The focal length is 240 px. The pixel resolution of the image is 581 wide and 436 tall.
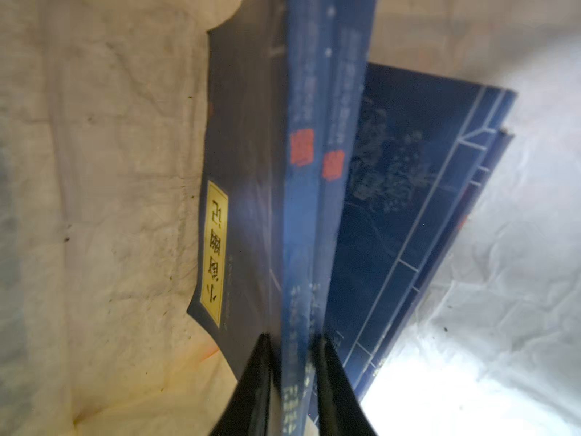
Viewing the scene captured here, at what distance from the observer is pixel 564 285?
98mm

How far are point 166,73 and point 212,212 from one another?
3.02 inches

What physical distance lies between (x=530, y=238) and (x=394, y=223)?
5.9cm

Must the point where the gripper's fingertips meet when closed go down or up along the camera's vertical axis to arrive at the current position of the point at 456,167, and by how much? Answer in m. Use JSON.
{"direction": "up", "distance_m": 0.067}

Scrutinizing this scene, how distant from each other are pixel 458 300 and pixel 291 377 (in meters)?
0.099

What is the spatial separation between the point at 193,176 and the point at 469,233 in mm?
167

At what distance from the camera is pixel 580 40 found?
0.314ft

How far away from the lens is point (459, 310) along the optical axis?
0.127 metres

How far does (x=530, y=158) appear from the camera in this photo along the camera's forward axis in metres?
0.107

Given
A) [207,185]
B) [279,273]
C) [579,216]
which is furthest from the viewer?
[207,185]

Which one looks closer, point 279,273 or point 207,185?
point 279,273

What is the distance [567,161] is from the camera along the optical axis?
0.098m

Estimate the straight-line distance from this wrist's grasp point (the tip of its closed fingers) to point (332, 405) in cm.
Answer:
3.2

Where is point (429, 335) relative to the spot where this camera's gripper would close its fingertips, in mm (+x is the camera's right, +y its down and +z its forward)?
(76, 13, 41)

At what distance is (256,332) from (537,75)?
6.47 inches

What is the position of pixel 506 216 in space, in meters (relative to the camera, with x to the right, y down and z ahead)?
(0.102, -0.001, 0.113)

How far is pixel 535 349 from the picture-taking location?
4.09 inches

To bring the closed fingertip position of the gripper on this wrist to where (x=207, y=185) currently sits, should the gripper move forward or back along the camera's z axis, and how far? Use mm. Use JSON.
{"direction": "forward", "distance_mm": 55}

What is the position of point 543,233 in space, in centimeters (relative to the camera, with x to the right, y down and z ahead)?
(10.9, 0.6, 10.3)

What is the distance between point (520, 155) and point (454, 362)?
0.100 m

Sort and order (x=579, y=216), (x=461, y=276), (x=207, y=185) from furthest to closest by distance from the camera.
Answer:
(x=207, y=185), (x=461, y=276), (x=579, y=216)

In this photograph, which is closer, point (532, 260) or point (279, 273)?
point (279, 273)

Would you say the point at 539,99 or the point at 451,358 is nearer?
the point at 539,99

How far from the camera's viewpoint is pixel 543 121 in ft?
0.339

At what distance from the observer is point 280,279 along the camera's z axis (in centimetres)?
7.2

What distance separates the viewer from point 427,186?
0.100 meters

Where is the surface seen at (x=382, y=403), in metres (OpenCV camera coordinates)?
(0.058, 0.108, 0.154)
